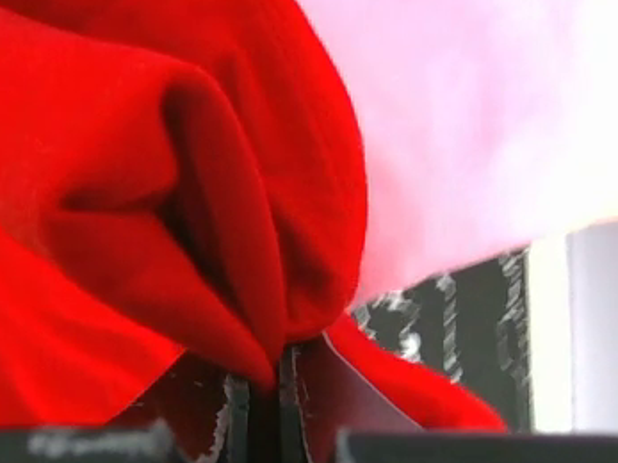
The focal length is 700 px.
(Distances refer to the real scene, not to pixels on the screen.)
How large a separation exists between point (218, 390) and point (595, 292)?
392mm

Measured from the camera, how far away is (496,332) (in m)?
0.401

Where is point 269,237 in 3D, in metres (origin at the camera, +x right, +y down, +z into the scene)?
(-0.006, 0.001, 0.111)

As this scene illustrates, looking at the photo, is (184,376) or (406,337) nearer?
(184,376)

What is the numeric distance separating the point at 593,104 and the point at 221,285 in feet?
0.745

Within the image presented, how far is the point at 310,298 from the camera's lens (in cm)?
11.7

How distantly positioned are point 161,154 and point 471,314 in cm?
31.1

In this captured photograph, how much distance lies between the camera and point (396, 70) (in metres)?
0.272

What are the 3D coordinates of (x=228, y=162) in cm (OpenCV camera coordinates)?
(-1.3, -1.1, 10.9)

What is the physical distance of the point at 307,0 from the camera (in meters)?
0.262

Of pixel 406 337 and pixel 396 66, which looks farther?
pixel 406 337

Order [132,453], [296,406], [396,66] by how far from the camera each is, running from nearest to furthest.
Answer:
[132,453] → [296,406] → [396,66]

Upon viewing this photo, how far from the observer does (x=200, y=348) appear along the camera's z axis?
10.4 centimetres

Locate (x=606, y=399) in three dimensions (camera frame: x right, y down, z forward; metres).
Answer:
(0.181, 0.102, 0.436)

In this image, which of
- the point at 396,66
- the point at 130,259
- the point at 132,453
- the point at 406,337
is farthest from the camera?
the point at 406,337

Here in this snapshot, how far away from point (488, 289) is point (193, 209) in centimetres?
31.0

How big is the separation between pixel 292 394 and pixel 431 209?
20.1cm

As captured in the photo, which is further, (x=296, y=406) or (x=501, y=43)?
(x=501, y=43)

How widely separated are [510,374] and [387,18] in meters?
0.231

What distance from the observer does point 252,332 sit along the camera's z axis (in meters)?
0.112

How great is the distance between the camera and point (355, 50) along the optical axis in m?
0.268

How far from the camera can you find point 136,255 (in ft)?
0.345

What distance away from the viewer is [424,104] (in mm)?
276
